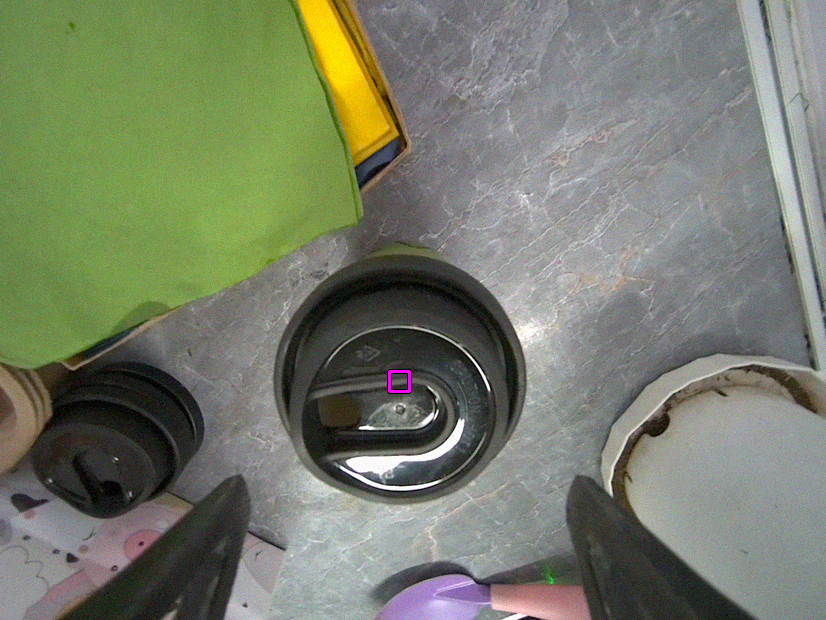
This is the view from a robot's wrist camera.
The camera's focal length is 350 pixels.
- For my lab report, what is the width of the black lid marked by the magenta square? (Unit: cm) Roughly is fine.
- Around 8 centimeters.
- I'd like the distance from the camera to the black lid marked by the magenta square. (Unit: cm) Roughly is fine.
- Around 10 centimeters.
